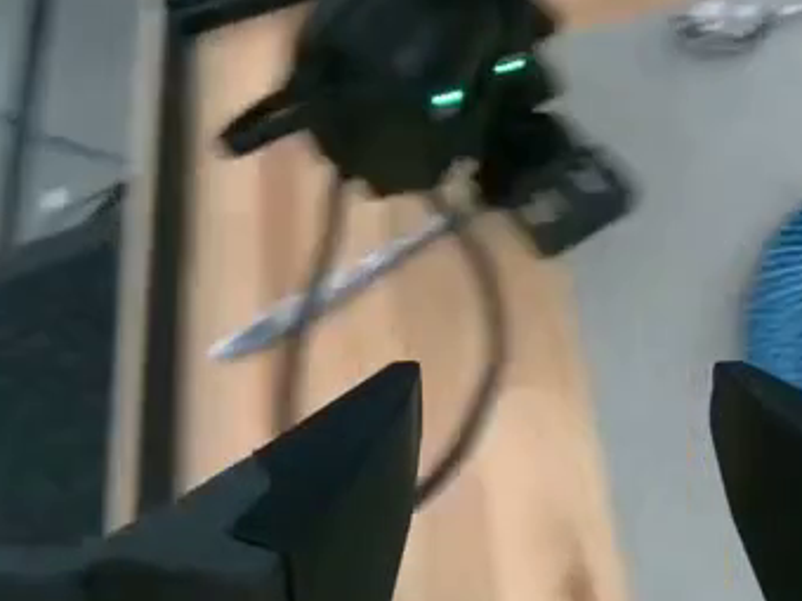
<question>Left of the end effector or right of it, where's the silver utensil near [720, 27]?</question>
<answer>right</answer>
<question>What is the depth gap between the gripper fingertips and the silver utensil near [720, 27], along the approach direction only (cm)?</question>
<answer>40.6</answer>
